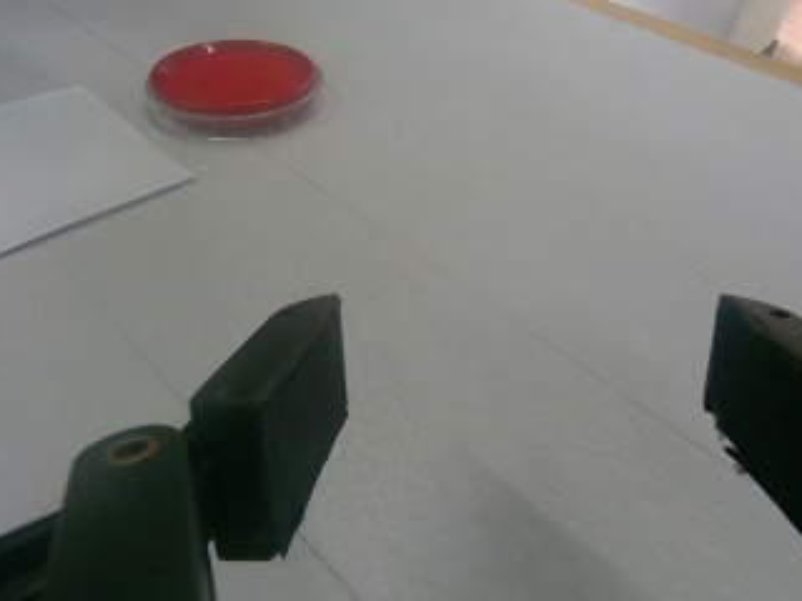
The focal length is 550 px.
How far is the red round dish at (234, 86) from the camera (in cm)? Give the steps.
Real span ≈ 7.4 cm
Edges: (149, 87), (317, 87)
Span in the image = 317 - 149 = 168 px
Distance = focal length × real span / span in the image = 550 × 7.4 / 168 = 24.2 cm
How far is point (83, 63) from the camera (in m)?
0.282
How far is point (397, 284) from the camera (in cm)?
19.1
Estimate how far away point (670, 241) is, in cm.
22.5
